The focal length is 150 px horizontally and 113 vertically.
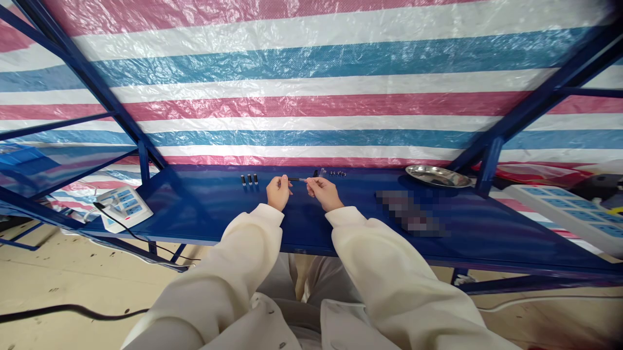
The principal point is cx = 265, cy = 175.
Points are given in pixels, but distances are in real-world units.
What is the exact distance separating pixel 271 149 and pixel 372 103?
0.351m

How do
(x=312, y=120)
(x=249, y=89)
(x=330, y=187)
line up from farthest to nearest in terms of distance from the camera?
(x=312, y=120) > (x=249, y=89) > (x=330, y=187)

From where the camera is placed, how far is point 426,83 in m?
0.398

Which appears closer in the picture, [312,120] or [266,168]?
[312,120]

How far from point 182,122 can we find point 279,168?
0.424 m

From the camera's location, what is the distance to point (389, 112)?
1.522 feet

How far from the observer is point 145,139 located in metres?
0.594

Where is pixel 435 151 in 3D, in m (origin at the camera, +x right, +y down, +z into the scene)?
(0.578, -0.108, 0.526)

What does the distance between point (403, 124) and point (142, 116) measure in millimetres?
850

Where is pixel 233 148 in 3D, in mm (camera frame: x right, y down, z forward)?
(-124, -144, 609)

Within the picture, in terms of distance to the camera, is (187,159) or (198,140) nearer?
(198,140)

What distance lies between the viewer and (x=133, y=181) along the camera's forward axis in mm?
876

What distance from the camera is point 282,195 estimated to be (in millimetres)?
369

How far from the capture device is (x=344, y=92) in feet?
1.445

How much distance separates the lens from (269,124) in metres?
0.525

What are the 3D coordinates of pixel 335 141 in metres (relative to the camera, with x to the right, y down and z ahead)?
(0.253, -0.162, 0.554)

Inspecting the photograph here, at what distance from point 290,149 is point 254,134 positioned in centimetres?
14.8

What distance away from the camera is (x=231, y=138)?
1.906ft

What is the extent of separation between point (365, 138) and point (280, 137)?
0.959 feet

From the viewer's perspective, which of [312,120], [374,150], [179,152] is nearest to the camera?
[312,120]

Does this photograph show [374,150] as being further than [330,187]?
Yes

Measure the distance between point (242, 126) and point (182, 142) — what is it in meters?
0.260

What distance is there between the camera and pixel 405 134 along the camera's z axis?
510mm
